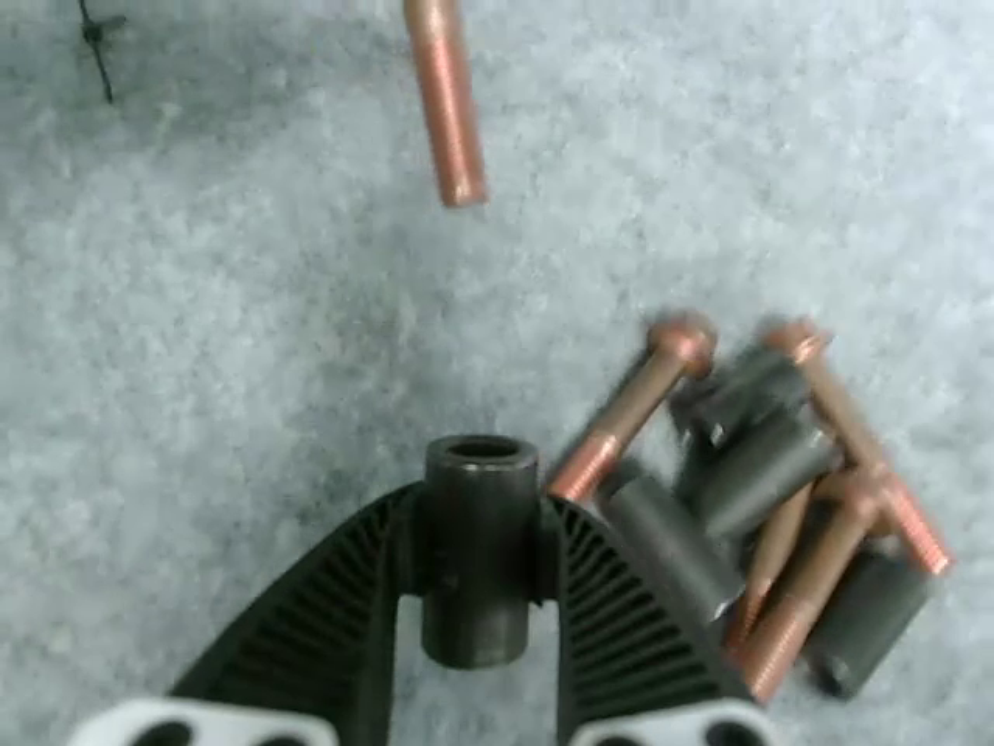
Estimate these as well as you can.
the sleeve seen at column 479, row 583 grip opening (cm)	2.2
the sleeve seen at column 479, row 583 length estimate (cm)	3.8
